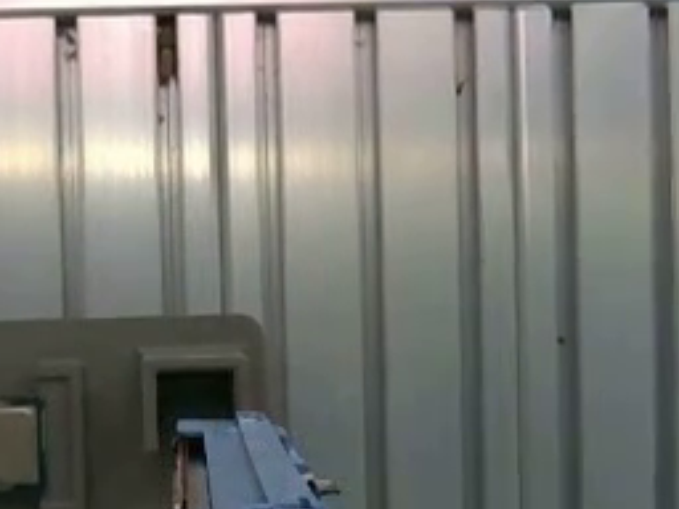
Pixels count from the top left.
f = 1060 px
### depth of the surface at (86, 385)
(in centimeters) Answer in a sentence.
In this image, the depth of the surface at (86, 385) is roughly 40.0 centimeters.

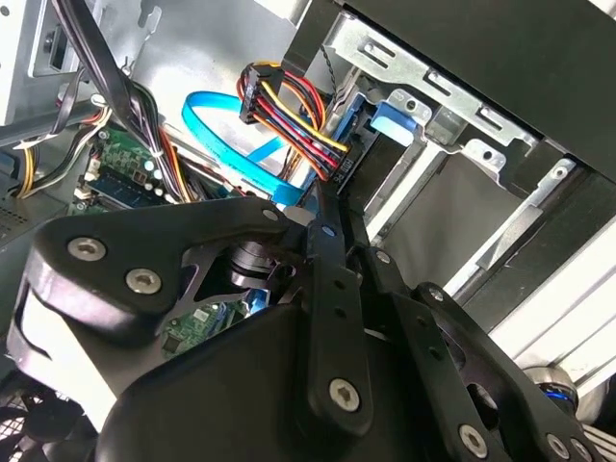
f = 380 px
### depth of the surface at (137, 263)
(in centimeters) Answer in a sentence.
In this image, the depth of the surface at (137, 263) is roughly 7.3 centimeters.

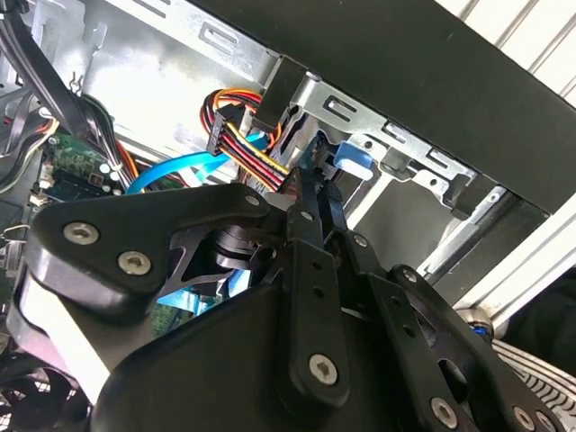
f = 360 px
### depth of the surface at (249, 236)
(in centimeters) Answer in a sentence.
In this image, the depth of the surface at (249, 236) is roughly 10.7 centimeters.

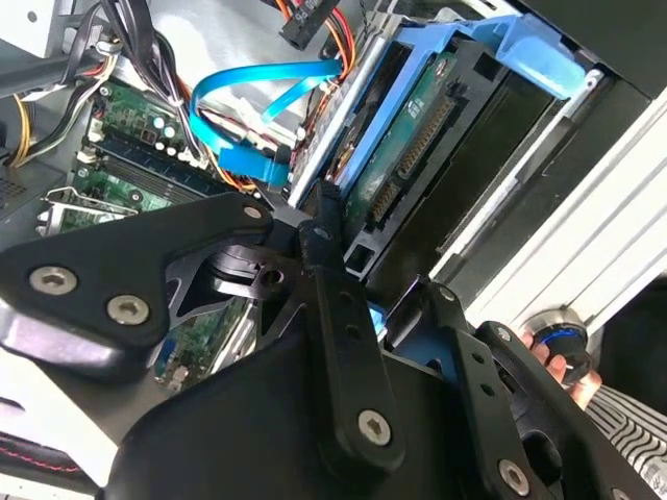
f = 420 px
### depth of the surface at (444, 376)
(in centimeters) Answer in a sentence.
In this image, the depth of the surface at (444, 376) is roughly 9.2 centimeters.

